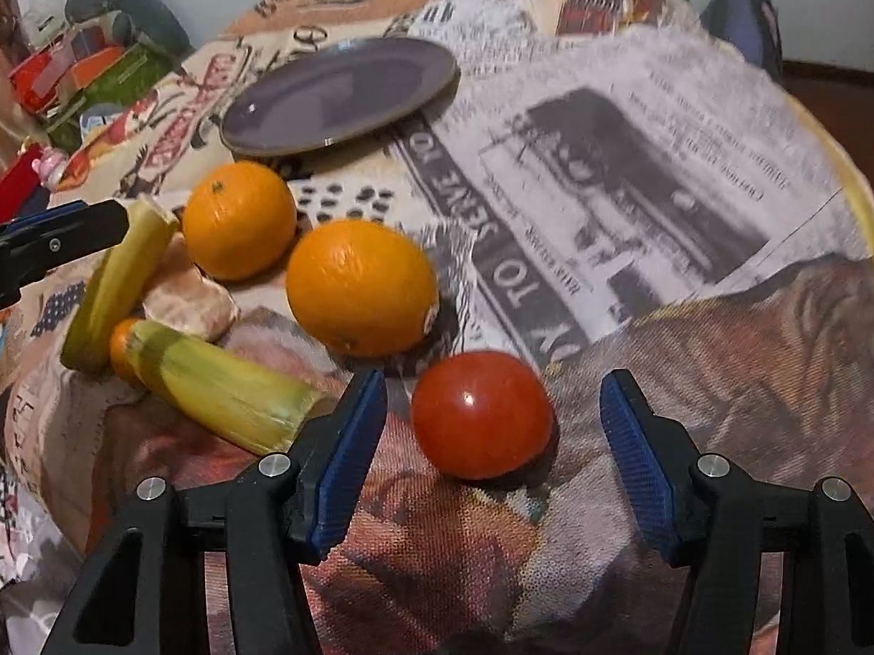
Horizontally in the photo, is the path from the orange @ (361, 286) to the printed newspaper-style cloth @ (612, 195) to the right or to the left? right
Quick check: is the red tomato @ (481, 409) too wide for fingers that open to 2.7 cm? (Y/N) Y
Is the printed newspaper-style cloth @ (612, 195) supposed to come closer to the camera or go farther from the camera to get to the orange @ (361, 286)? closer
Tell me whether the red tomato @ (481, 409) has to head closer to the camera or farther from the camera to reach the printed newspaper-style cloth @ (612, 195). farther
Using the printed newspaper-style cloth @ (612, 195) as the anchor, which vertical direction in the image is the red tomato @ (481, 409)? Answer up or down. down
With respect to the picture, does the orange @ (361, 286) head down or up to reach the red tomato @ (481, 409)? down
